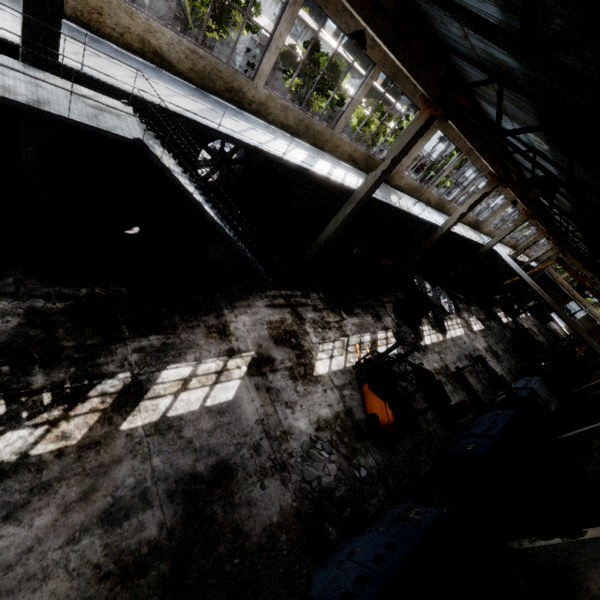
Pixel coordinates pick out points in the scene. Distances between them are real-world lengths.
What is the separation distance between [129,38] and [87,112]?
171 inches

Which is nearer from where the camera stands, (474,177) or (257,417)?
(257,417)

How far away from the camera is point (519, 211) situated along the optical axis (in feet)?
101

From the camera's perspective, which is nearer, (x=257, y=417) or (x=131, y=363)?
(x=131, y=363)

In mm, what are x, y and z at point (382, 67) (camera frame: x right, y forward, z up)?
(3085, 11281, 8725)

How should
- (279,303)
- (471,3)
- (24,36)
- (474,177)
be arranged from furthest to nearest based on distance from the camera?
1. (474,177)
2. (279,303)
3. (471,3)
4. (24,36)

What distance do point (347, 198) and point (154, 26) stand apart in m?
11.0

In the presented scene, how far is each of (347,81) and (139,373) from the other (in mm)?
74479

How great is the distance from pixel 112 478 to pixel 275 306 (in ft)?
22.8

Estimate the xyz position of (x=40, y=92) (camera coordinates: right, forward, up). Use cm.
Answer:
(-408, 472, 327)

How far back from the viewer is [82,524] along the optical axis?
4.90 m

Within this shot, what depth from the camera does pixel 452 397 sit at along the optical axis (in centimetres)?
1439

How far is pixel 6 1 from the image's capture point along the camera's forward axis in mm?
5875

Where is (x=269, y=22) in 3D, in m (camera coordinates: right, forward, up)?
(-3.12, 30.73, 28.38)

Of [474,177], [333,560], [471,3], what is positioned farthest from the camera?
[474,177]

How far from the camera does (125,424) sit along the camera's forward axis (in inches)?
241

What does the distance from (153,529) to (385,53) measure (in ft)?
50.2

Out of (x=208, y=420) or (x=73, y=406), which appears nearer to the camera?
(x=73, y=406)

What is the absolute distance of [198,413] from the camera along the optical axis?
708 centimetres

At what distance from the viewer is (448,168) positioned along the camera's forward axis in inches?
734

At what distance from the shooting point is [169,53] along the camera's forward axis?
8.19 meters

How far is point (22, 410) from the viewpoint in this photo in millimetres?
5359

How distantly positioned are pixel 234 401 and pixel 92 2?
997cm
